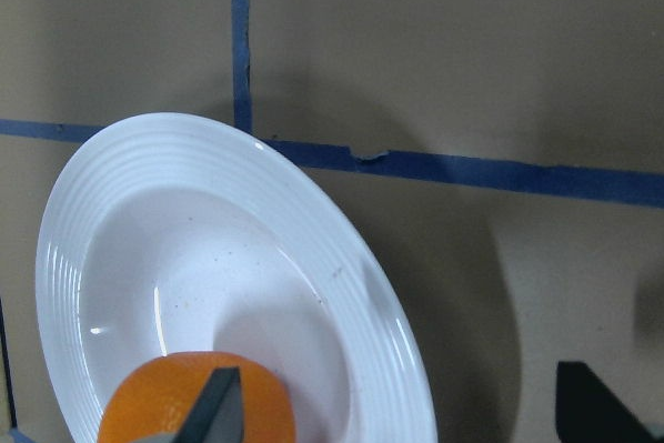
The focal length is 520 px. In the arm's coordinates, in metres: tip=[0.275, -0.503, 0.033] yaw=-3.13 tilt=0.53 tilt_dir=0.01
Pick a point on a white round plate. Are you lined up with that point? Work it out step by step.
White round plate: at (189, 240)
Going straight down, the gripper lands at: (400, 371)
Gap right in the picture: about -0.119 m
Gap up in the picture: about 0.026 m
Picture right, in the arm's axes = (cos(yaw), sin(yaw)) = (cos(-3.13), sin(-3.13)) = (-1.000, -0.012)
Picture up, in the arm's axes = (-sin(yaw), cos(yaw)) = (0.012, -1.000)
Move = gap right * picture right + gap up * picture up = -0.119 * (-1.000, -0.012) + 0.026 * (0.012, -1.000) = (0.119, -0.025) m
New position = tip + move = (0.275, -0.503) + (0.119, -0.025) = (0.394, -0.528) m
Distance to move = sqrt(0.119^2 + (-0.025)^2) = 0.122 m
Lined up (within 0.02 m)? 0.122 >= 0.02, so no
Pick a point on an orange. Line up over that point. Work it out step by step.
Orange: at (151, 403)
Going straight down, the gripper lands at: (400, 371)
Gap right in the picture: about -0.093 m
Gap up in the picture: about -0.025 m
Picture right, in the arm's axes = (cos(yaw), sin(yaw)) = (cos(-3.13), sin(-3.13)) = (-1.000, -0.012)
Picture up, in the arm's axes = (-sin(yaw), cos(yaw)) = (0.012, -1.000)
Move = gap right * picture right + gap up * picture up = -0.093 * (-1.000, -0.012) + (-0.025) * (0.012, -1.000) = (0.093, 0.026) m
New position = tip + move = (0.275, -0.503) + (0.093, 0.026) = (0.368, -0.477) m
Distance to move = sqrt(0.093^2 + 0.026^2) = 0.097 m
Already lined up (within 0.02 m)? 0.097 >= 0.02, so no
